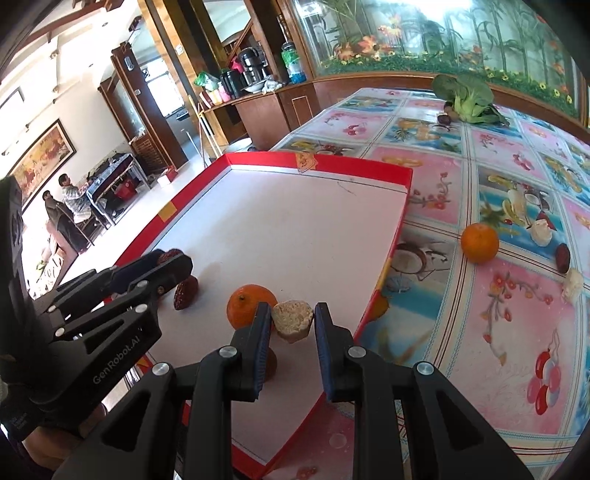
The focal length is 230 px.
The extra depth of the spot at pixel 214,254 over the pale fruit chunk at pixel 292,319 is 9.1 cm.
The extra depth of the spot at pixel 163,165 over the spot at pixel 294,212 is 287.3 cm.
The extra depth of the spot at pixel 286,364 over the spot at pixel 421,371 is 6.1 cm.
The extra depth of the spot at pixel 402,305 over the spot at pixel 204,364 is 6.4 cm.
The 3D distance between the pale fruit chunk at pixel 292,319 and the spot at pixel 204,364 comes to 5.3 cm.
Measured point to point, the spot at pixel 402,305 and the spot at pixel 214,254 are 16.2 cm apart.
